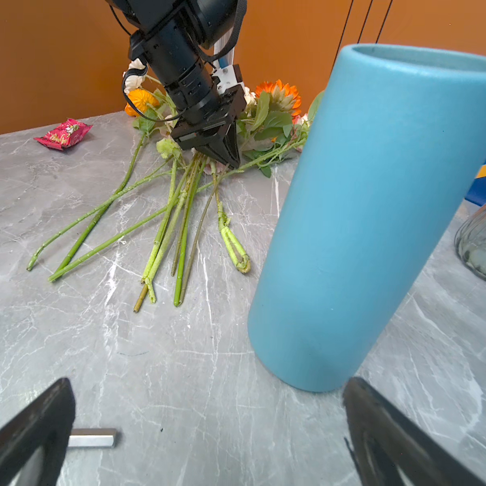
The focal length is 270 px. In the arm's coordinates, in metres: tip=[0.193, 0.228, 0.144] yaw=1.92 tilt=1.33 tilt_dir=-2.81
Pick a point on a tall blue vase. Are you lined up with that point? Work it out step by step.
Tall blue vase: at (416, 108)
Going straight down, the gripper lands at: (195, 478)
Offset right in the image ≈ 0.076 m
Offset up in the image ≈ 0.066 m
Image right, in the arm's axes = (cos(yaw), sin(yaw)) = (cos(1.92), sin(1.92)) = (-0.342, 0.940)
Image up, in the arm's axes = (-sin(yaw), cos(yaw)) = (-0.940, -0.342)
Move = offset right × image right + offset up × image up = 0.076 × (-0.342, 0.940) + 0.066 × (-0.940, -0.342) = (-0.088, 0.049) m
Target = tip + move = (0.193, 0.228) + (-0.088, 0.049) = (0.105, 0.277) m
Distance to move = √((-0.088)² + 0.049²) = 0.101 m
Lined up (within 0.02 m)? 0.101 ≥ 0.02, so no
